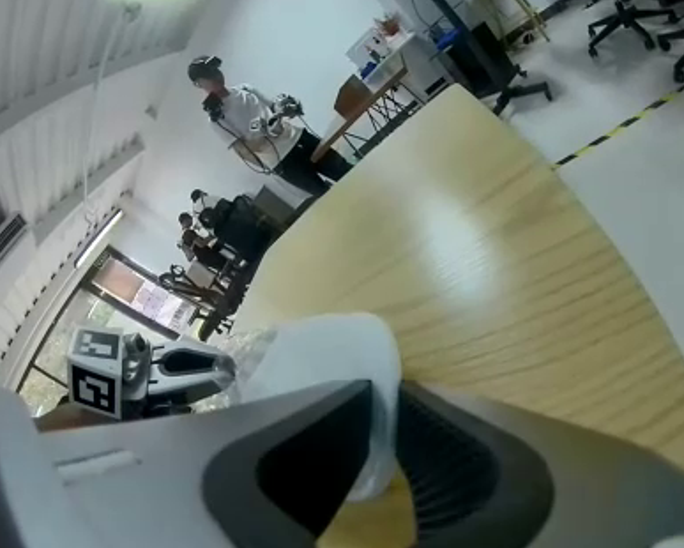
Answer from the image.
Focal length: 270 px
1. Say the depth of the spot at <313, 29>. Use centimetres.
Roughly 225.9 cm
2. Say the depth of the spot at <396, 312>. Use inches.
Roughly 7.6 in
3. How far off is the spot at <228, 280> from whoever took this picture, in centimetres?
Roughly 301.5 cm
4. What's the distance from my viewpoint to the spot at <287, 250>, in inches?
Roughly 22.2 in
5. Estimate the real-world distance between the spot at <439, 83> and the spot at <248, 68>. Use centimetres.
Roughly 230.9 cm
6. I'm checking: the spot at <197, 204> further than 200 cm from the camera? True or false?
True
